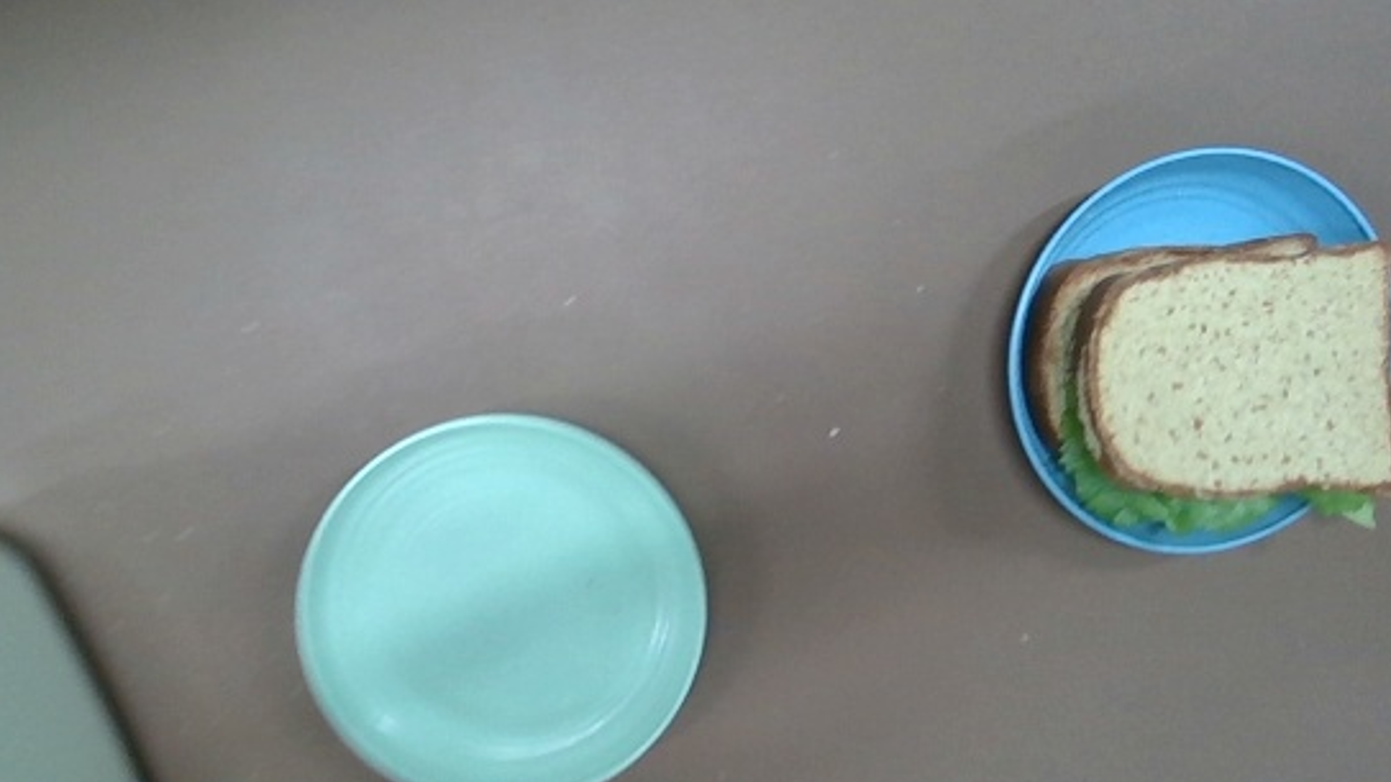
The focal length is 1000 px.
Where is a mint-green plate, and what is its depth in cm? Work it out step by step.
Position in the image: (500, 616)
Edges: (295, 612), (705, 612)
Size in pixels = 705 - 295 = 410 px
True size ~ 20.1 cm
Depth = focal length * true size / size in pixels = 1000 * 20.1 / 410 = 49.0 cm
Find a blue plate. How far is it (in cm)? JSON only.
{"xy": [1195, 193], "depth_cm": 49.0}
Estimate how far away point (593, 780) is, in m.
0.501
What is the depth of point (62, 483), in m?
0.488
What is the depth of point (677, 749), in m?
0.525
